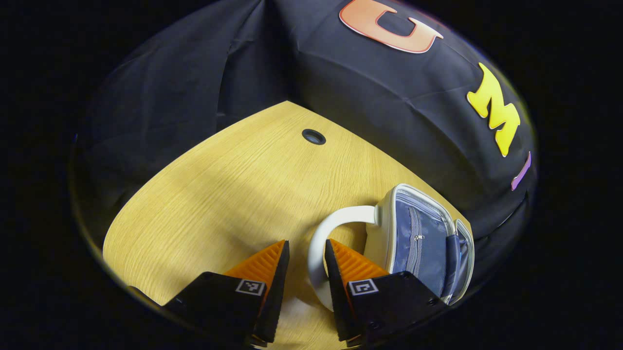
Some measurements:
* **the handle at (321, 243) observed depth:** 12.7 centimetres
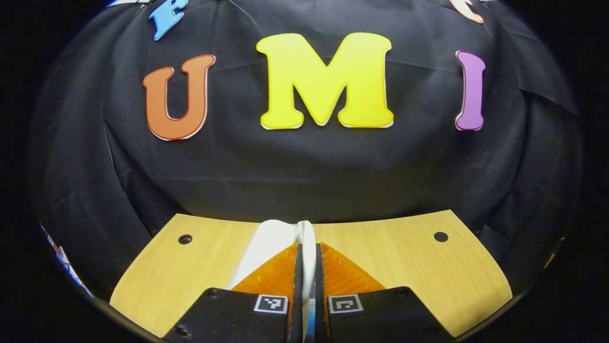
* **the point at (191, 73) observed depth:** 41.0 centimetres
